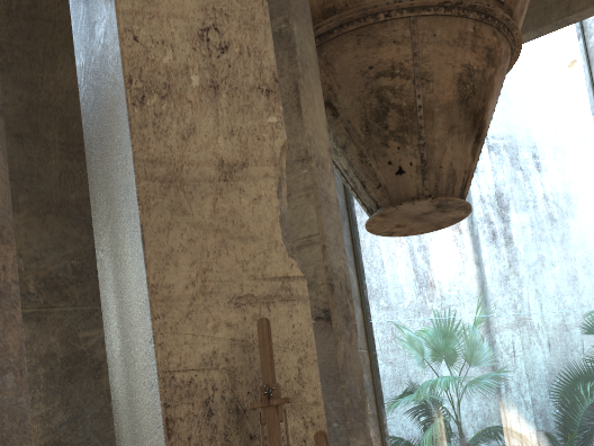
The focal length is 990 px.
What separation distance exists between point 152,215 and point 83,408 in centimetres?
365

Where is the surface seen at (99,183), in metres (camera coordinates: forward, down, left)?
(4.57, -0.17, 0.89)

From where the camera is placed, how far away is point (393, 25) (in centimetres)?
725

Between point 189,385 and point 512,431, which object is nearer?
point 189,385

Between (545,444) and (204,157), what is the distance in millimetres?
50189

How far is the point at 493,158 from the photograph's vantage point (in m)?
55.1

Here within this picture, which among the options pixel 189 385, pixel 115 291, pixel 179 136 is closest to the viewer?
pixel 189 385

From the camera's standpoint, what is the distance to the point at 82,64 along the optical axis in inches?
192

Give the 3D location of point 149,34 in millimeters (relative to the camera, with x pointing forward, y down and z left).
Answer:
(4018, -716, 572)

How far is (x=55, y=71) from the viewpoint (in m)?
7.72

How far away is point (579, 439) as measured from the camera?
5073cm

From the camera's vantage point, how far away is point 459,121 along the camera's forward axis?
7437 mm

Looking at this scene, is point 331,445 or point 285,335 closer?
point 285,335

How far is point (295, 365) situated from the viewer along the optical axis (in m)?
3.73

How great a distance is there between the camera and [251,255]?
3.83 metres

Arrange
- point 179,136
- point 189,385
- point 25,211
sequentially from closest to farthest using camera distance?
point 189,385, point 179,136, point 25,211

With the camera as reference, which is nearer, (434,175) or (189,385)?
(189,385)

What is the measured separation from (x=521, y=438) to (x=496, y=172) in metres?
14.7

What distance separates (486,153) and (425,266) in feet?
22.8

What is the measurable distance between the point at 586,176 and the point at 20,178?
173ft

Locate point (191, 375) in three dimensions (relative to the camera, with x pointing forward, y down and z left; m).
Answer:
(3.59, 0.55, 0.39)

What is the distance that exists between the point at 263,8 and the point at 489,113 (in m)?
3.88

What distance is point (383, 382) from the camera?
4985 cm
